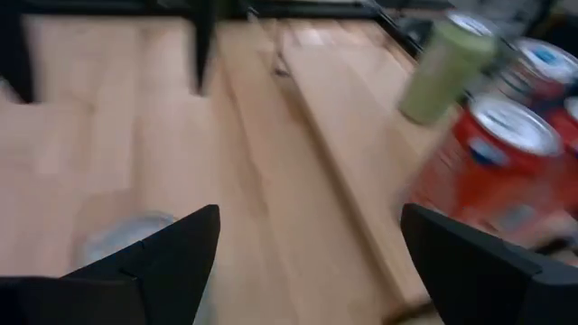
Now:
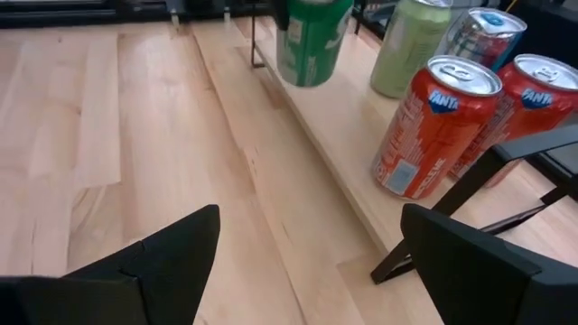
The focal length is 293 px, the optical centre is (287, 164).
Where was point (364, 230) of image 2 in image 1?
[379, 268]
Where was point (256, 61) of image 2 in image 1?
[278, 68]
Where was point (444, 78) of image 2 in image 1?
[492, 127]
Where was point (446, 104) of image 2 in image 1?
[492, 157]
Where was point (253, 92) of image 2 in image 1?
[273, 102]
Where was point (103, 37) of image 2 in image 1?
[122, 31]
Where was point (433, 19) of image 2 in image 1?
[479, 50]
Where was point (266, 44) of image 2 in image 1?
[291, 52]
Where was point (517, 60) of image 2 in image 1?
[573, 108]
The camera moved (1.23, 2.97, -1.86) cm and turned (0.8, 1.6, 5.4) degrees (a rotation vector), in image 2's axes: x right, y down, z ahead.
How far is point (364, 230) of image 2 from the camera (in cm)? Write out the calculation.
Same point in image 1: (379, 268)
Lens distortion: small
Corrected for the turn = (379, 268) rotated by (-0.8, -1.6, -5.4) degrees = (380, 263)
Disparity in y = 263 - 230 = 33 px
Pixels from centre = 263 - 164 = 99 px
Depth = (focal length × move down - pixels from centre × move ahead) / disparity = (293 × 2.97 - 99 × (-1.86)) / 33 = (870.21 - (-184.14)) / 33 = 1054.35 / 33 = 31.9 cm
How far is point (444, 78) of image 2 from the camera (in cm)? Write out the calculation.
Same point in image 1: (492, 127)
Lens distortion: small
Corrected for the turn = (492, 127) rotated by (-0.8, -1.6, -5.4) degrees = (476, 113)
Disparity in y = 113 - 78 = 35 px
Pixels from centre = 113 - 164 = -51 px
Depth = (focal length × move down - pixels from centre × move ahead) / disparity = (293 × 2.97 - (-51) × (-1.86)) / 35 = (870.21 - 94.86) / 35 = 775.35 / 35 = 22.2 cm
